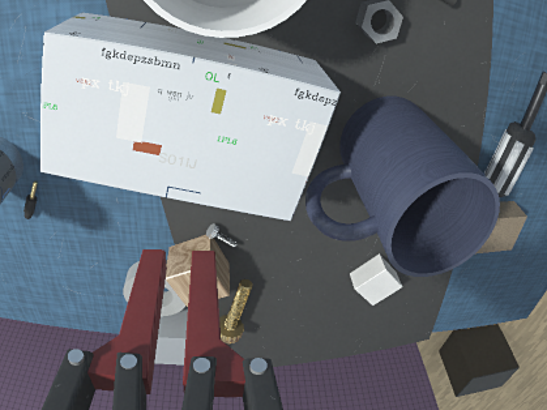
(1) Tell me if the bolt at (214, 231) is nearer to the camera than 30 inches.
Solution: Yes.
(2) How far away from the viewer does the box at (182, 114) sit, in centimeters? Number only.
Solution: 19.9
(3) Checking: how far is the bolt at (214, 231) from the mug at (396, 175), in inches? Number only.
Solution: 6.2
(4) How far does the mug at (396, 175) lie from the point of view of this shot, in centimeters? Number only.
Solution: 21.3
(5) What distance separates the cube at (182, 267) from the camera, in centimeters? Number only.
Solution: 30.7
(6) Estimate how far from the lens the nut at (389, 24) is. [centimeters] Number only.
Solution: 23.8
